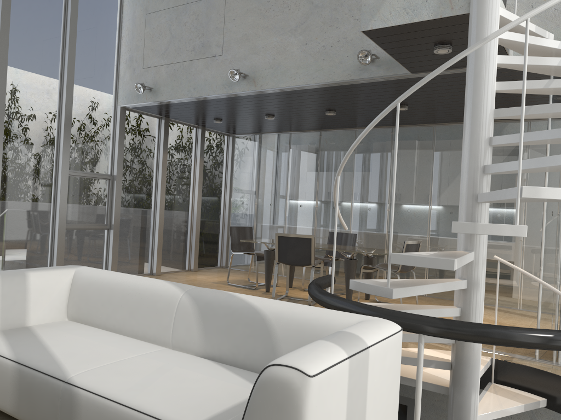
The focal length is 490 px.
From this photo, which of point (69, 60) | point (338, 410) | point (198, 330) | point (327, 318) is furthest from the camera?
point (69, 60)

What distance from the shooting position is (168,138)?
8.33 meters

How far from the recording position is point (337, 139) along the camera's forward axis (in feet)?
27.9

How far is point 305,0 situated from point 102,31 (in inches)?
133

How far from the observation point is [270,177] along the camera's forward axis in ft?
30.3

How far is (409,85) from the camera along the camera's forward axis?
214 inches

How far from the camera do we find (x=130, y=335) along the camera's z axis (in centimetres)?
302

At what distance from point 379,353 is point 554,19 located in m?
3.78

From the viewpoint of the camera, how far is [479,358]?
3.37 m

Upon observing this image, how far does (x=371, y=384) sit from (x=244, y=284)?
597 centimetres

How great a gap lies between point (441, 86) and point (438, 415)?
372 cm

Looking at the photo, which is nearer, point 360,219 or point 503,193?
point 503,193

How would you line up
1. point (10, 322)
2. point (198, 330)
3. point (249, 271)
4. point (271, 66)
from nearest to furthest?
1. point (198, 330)
2. point (10, 322)
3. point (271, 66)
4. point (249, 271)

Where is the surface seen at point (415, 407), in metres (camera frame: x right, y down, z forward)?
(0.70, 1.03, 2.52)

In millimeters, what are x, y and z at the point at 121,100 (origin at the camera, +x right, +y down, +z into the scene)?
(-2435, -1678, 7458)

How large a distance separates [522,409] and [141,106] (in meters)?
6.30

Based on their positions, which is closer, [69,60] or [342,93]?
[342,93]

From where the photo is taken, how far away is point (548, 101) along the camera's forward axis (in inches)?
229

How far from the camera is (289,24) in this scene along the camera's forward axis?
229 inches

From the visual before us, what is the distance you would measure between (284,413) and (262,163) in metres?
7.92

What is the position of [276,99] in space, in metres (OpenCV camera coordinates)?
(-0.05, -1.48, 6.46)

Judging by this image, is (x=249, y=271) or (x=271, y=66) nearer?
(x=271, y=66)

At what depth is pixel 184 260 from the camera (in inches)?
353
